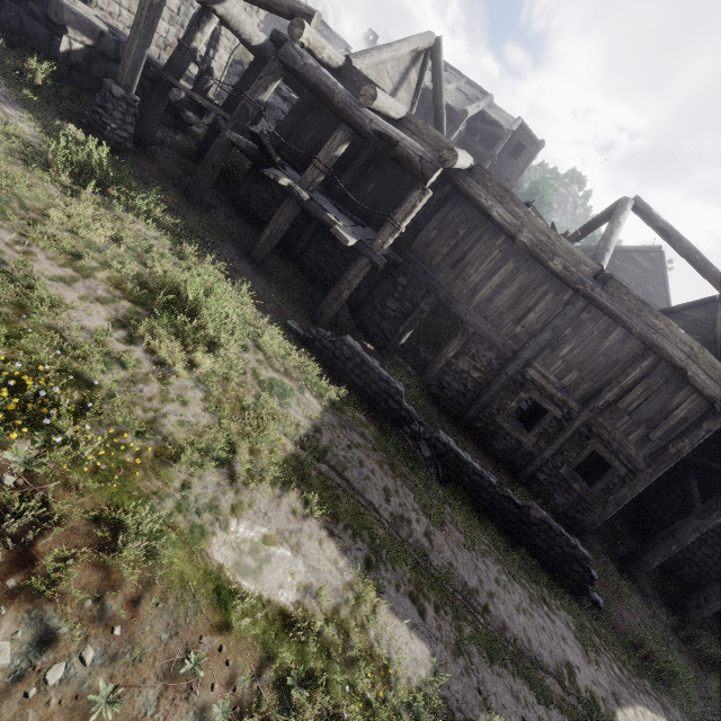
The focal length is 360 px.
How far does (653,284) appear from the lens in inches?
985

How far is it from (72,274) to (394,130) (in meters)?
6.86

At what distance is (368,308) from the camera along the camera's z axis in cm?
1127

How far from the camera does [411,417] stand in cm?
802

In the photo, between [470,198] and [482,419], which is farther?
[482,419]

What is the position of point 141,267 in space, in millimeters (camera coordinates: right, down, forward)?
(-3647, -1547, 6000)

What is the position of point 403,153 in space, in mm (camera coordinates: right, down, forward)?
(955, -4549, 7934)

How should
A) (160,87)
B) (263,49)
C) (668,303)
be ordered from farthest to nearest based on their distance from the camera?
(668,303)
(263,49)
(160,87)

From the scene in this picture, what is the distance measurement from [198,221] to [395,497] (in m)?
7.69

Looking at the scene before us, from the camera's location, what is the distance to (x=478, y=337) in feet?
35.0

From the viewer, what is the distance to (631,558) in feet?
37.8

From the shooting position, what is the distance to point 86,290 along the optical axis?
4863 mm

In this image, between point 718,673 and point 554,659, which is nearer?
point 554,659

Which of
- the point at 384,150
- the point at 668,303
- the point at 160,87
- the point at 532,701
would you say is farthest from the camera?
the point at 668,303

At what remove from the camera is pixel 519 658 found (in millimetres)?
5387

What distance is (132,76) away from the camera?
26.3ft

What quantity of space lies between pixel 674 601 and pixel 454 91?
26.9m

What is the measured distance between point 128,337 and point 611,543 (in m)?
15.5

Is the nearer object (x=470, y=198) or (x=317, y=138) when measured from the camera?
(x=470, y=198)

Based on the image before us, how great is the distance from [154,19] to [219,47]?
11394 mm

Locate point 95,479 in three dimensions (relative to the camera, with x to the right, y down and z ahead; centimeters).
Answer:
(-238, 107, 324)

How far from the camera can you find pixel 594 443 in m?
10.4

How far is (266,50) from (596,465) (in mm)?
16330
